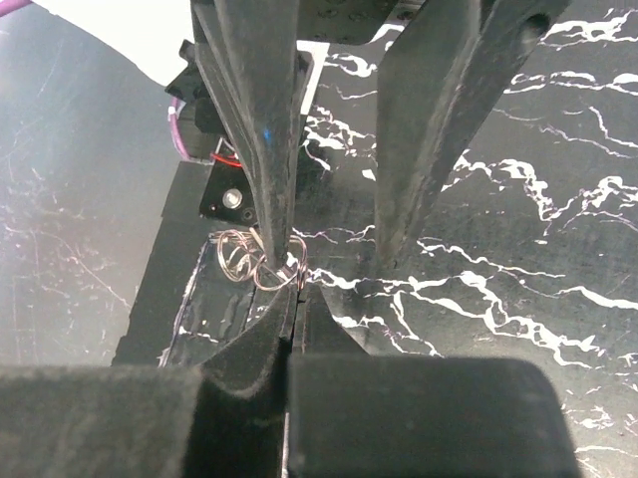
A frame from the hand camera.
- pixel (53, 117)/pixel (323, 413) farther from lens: pixel (53, 117)
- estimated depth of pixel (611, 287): 329 mm
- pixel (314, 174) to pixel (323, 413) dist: 394 mm
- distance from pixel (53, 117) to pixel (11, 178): 89 mm
